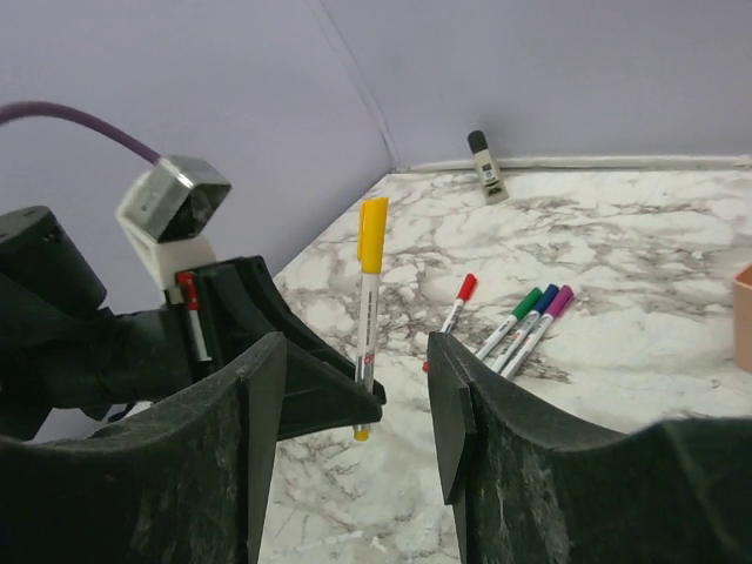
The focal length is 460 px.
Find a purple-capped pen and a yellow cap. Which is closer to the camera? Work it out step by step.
Purple-capped pen: pixel (565, 296), depth ≈ 46.2 cm
Yellow cap: pixel (371, 229), depth ≈ 24.8 cm
Depths: 24.8 < 46.2
Closer: yellow cap
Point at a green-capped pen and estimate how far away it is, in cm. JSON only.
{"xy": [534, 296], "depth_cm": 47.6}
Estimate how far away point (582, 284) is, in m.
0.48
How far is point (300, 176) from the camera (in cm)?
84.0
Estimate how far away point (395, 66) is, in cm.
78.8
